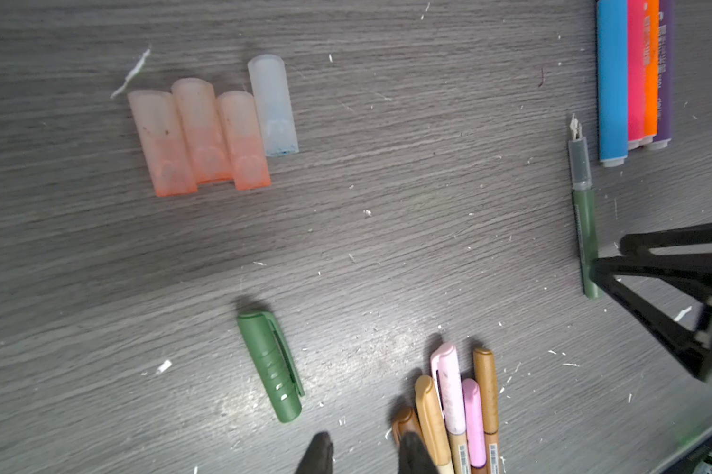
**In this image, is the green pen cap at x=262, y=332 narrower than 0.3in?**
no

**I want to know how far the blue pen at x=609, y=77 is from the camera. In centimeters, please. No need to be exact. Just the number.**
21

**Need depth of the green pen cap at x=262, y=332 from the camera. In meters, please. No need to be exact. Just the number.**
0.15

